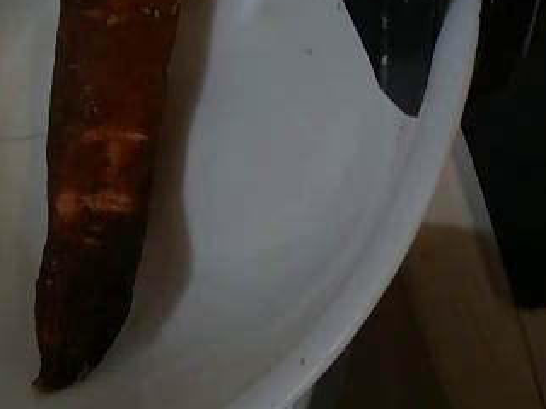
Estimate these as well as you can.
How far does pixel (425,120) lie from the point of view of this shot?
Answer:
0.075 meters
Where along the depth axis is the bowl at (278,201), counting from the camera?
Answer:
0.130 meters
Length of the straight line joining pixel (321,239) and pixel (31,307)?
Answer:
0.075 meters
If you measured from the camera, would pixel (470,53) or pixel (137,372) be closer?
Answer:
Pixel (470,53)
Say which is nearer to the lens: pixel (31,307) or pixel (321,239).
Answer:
Pixel (321,239)
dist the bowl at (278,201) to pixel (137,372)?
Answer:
0.042 meters
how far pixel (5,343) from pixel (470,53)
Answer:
0.119 meters
